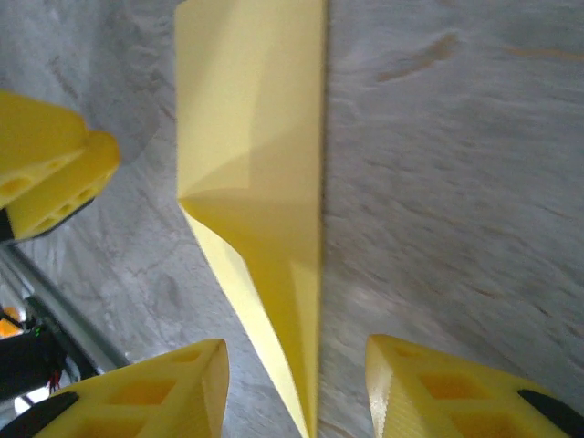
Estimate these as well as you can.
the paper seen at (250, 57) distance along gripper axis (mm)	88
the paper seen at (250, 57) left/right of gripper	left
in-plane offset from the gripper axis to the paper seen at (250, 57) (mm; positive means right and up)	-18, 70
